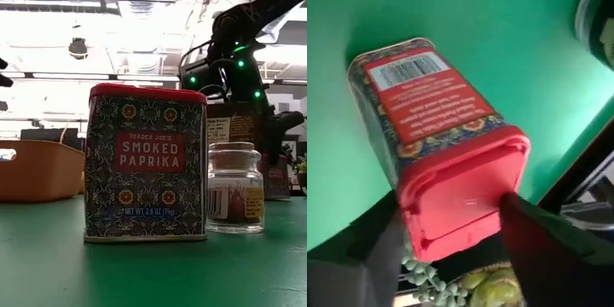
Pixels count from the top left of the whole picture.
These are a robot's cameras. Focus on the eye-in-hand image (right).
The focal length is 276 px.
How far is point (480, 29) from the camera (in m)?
0.144
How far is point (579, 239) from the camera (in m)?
0.066
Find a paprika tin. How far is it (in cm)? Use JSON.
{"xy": [431, 128], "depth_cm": 9.1}
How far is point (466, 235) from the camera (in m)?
0.109
